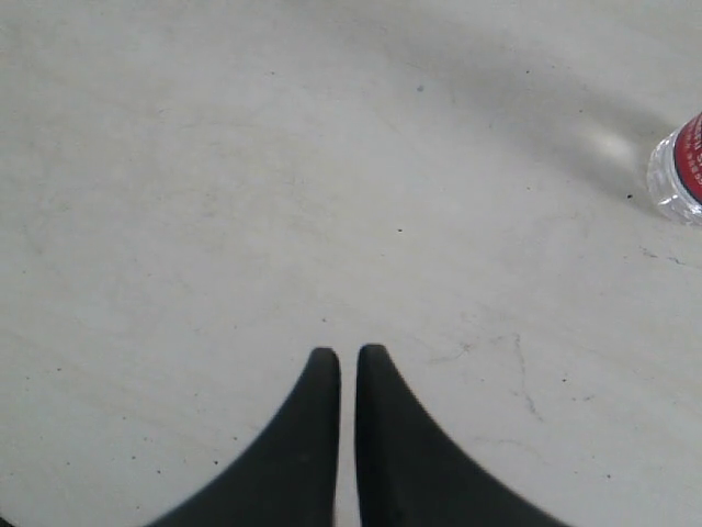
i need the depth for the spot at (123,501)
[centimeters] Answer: 30
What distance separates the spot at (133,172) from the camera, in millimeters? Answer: 355
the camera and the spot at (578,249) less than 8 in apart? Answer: Nope
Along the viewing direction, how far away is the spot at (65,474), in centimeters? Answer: 31
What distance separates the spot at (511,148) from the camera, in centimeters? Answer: 35
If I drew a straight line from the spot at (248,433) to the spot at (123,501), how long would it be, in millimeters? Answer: 77
